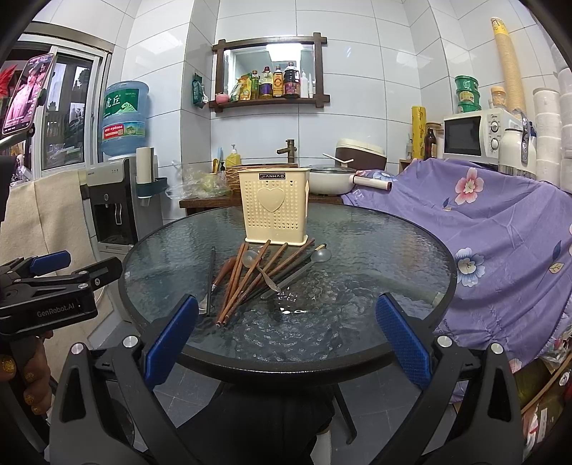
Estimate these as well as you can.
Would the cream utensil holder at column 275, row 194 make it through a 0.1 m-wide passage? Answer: No
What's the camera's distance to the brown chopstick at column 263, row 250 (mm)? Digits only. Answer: 404
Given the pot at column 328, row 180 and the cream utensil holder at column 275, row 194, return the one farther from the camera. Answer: pot
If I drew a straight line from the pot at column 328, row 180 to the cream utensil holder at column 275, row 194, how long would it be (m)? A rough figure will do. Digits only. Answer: 0.59
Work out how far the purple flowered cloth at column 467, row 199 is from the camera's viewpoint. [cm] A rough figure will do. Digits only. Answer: 62
